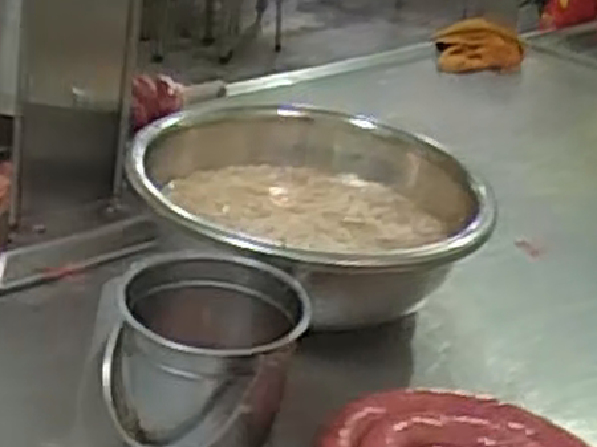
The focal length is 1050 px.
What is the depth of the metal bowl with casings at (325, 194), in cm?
100.7
